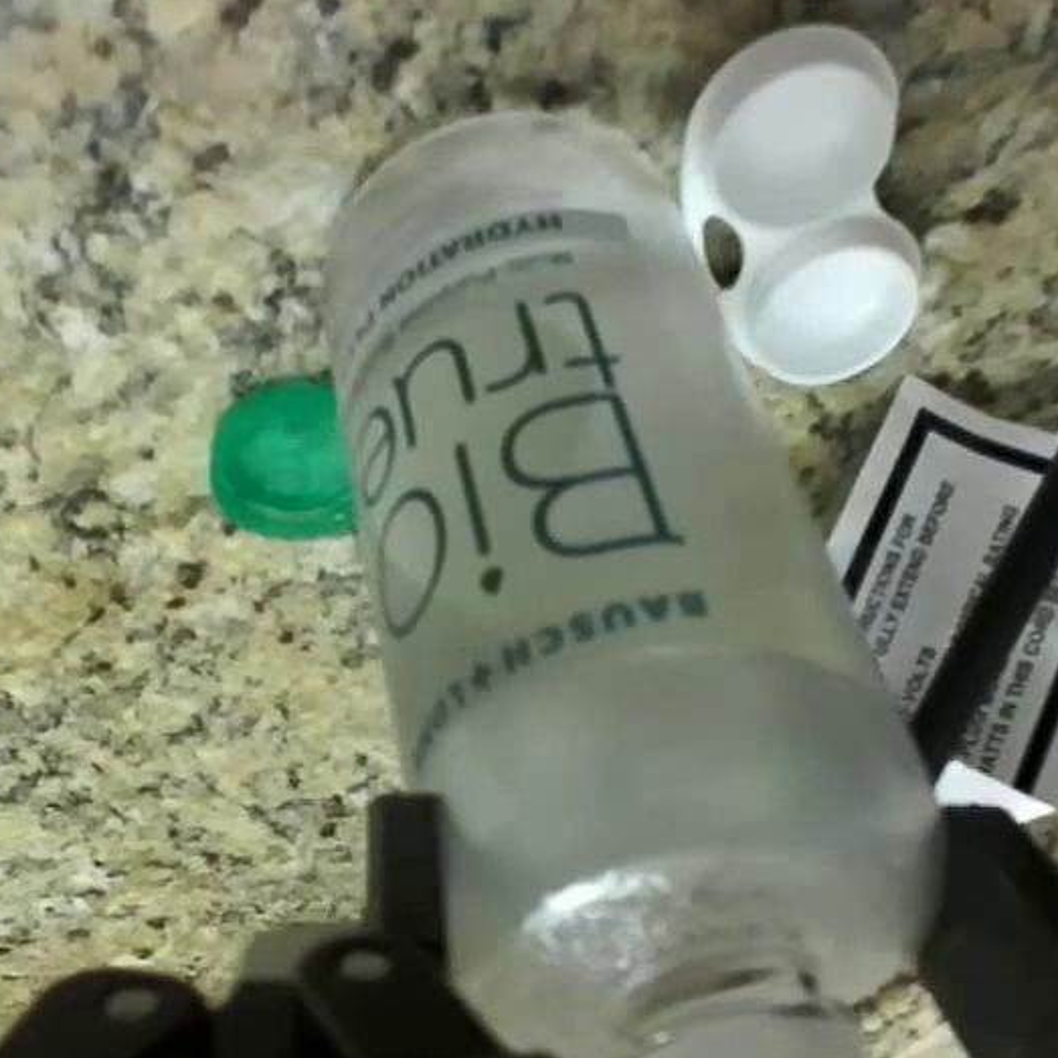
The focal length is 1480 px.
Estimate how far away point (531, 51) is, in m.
0.219
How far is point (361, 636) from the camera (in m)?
0.322
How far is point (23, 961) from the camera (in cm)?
41.2
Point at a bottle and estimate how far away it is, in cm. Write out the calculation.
Pixel: (626, 557)
Edges: (395, 736), (855, 624)
Size in the image = sqrt((855 - 395)^2 + (736 - 624)^2) = 473 px
True size: about 5.4 cm
Depth = focal length * true size / size in the image = 1480 * 5.4 / 473 = 16.9 cm
